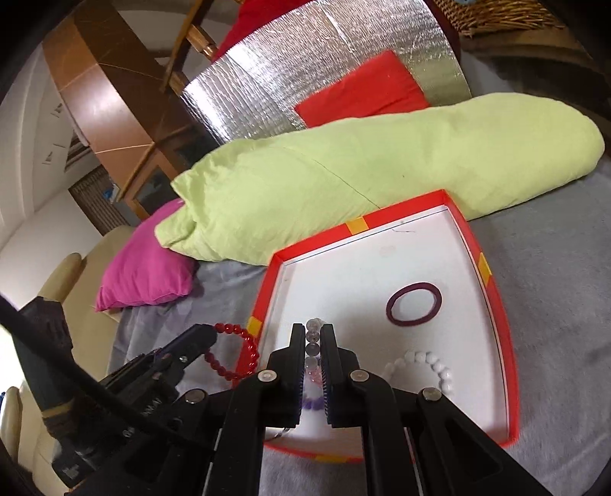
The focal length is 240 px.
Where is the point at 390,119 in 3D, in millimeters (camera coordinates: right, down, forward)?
(117, -219, 277)

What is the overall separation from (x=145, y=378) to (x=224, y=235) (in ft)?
0.93

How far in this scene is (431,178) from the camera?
0.24 meters

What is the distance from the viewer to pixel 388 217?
0.28m

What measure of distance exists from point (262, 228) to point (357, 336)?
0.21 m

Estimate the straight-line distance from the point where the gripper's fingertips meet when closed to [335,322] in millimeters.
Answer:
120

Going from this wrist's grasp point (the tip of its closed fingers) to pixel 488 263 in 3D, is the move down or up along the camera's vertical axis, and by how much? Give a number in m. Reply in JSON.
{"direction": "up", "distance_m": 0.042}

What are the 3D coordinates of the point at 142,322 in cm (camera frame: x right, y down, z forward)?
(-46.4, 14.9, 51.8)

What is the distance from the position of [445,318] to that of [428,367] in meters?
0.05

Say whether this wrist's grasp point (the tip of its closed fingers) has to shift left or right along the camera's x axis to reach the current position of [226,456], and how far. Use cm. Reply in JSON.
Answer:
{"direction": "left", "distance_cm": 2.1}

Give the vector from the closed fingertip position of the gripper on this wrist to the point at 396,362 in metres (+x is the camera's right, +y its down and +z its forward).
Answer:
(0.070, 0.040, 0.044)

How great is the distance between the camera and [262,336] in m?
0.29

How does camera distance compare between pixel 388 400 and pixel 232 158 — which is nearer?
pixel 388 400

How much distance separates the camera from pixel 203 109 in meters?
0.73

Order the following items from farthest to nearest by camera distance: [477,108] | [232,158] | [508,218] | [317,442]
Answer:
[232,158]
[477,108]
[508,218]
[317,442]

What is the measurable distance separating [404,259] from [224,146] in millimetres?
445

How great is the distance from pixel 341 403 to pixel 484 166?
28.5 cm

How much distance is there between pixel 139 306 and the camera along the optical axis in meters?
0.55

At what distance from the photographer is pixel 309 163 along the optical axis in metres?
0.29

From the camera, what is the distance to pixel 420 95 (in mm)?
509

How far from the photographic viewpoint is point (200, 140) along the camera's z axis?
825 millimetres

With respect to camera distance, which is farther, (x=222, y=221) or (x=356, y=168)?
(x=222, y=221)

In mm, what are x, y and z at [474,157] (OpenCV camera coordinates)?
(194, -131, 201)

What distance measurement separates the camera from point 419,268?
0.22m

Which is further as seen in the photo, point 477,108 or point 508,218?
point 477,108

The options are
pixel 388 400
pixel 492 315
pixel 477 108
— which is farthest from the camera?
pixel 477 108

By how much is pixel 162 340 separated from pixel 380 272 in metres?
0.53
